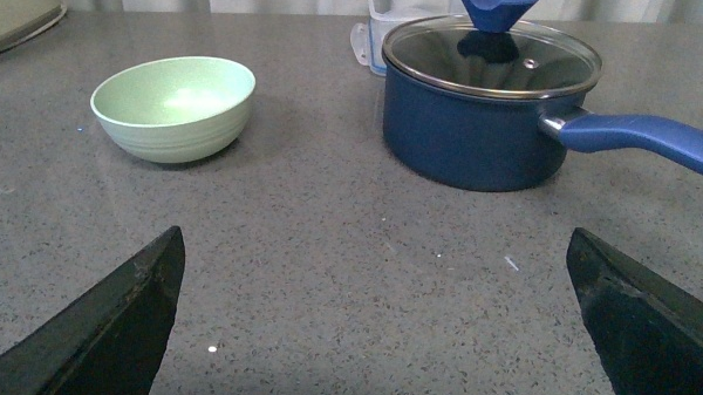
[request] fingertips to the green bowl near [168, 110], forward component along the tool axis only? A rough figure will do.
[reply] 32 cm.
[request] How far to the left or right of where the gripper is pointing is the long handle near [584, 131]? A rough figure will do.
[reply] Around 15 cm to the right.
[request] Does the green bowl near [168, 110] appear on the left or right relative to the tool tip?
[reply] Left.
